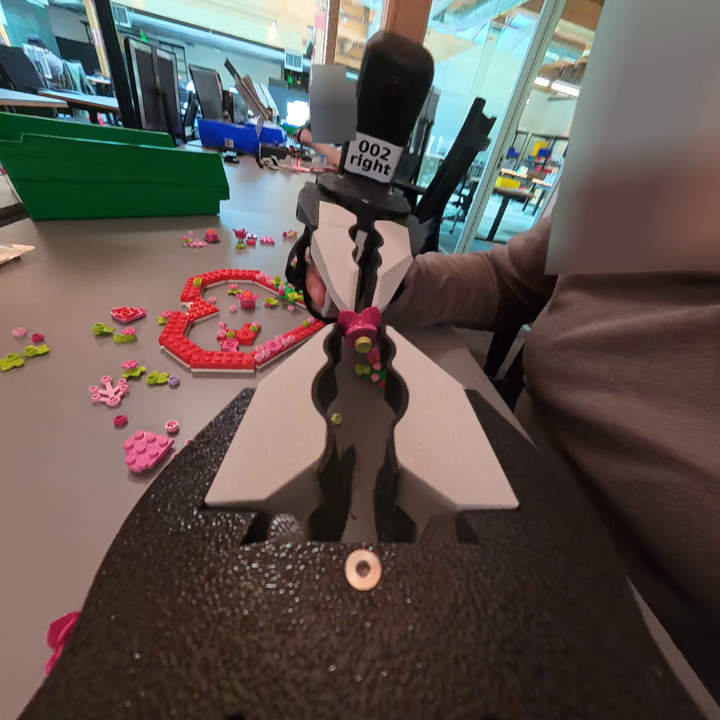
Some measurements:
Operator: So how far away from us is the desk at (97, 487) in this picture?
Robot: The desk at (97, 487) sits about 165 mm away.
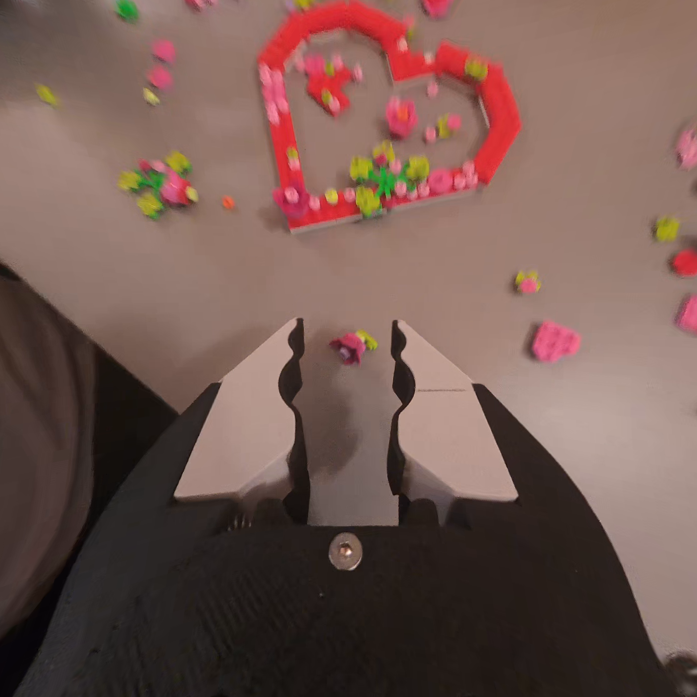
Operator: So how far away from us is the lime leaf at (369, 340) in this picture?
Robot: The lime leaf at (369, 340) sits about 185 mm away.
